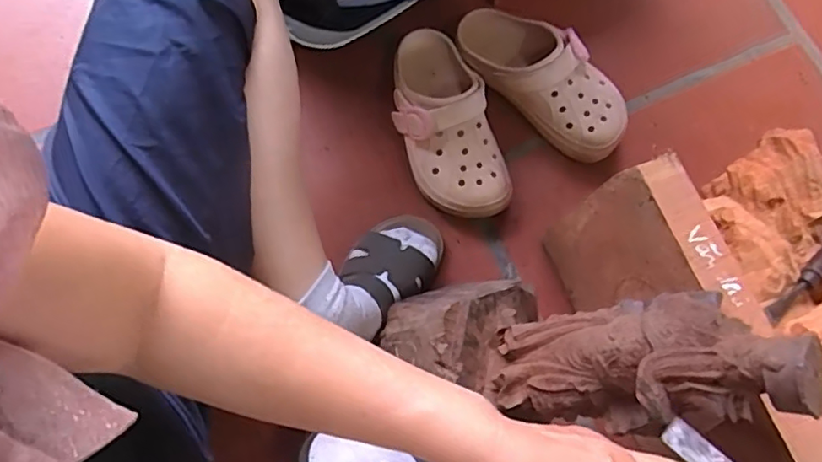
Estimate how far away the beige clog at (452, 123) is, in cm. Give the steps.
Edges: (418, 28), (470, 217)
Actual span ≈ 23.9 cm
Apparent span = √((470 - 418)² + (217 - 28)²) = 196 px
Focal length ≈ 570 px
Depth = focal length · actual span / apparent span = 570 · 23.9 / 196 = 69.5 cm
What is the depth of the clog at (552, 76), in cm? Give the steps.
Edges: (471, 11), (616, 147)
Actual span ≈ 24.9 cm
Apparent span = √((616 - 471)² + (147 - 11)²) = 199 px
Depth = focal length · actual span / apparent span = 570 · 24.9 / 199 = 71.3 cm
